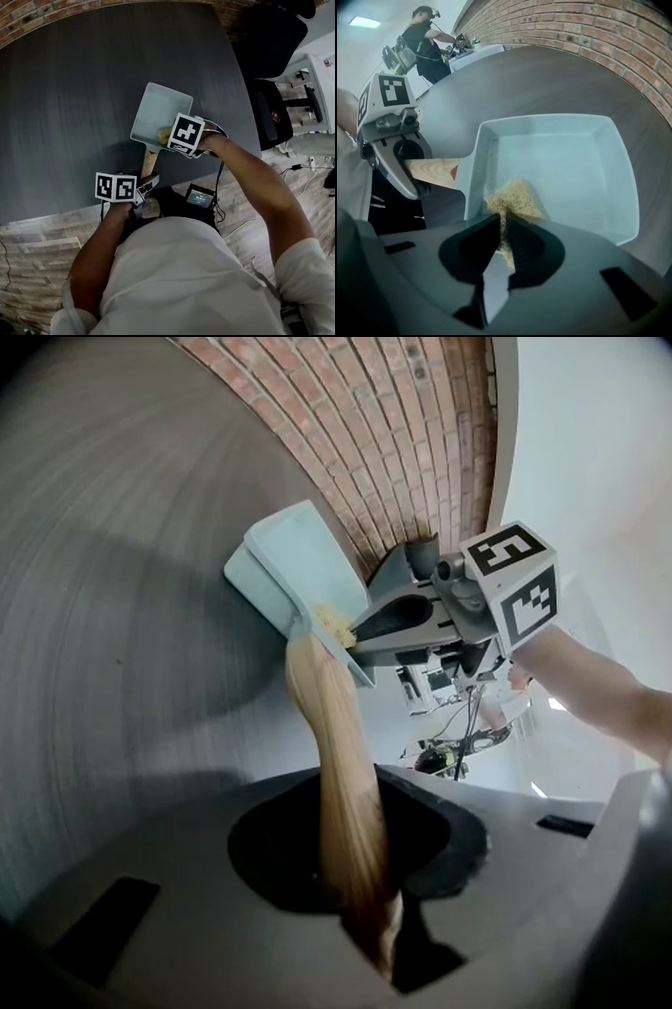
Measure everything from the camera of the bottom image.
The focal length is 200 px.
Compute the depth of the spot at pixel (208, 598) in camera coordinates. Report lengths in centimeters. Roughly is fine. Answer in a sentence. The spot at pixel (208, 598) has a depth from the camera of 9 cm.
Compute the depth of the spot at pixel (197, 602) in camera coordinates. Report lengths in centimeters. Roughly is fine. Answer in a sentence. The spot at pixel (197, 602) has a depth from the camera of 9 cm.
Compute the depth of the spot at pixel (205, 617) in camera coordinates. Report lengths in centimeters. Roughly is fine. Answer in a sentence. The spot at pixel (205, 617) has a depth from the camera of 9 cm.
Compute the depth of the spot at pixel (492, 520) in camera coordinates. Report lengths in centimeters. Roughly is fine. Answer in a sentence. The spot at pixel (492, 520) has a depth from the camera of 61 cm.
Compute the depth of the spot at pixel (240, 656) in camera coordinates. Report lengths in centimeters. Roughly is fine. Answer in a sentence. The spot at pixel (240, 656) has a depth from the camera of 11 cm.
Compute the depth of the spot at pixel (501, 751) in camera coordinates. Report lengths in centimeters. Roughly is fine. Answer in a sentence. The spot at pixel (501, 751) has a depth from the camera of 295 cm.
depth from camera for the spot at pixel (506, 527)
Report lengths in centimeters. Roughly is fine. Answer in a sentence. The estimated depth of the spot at pixel (506, 527) from the camera is 11 cm.
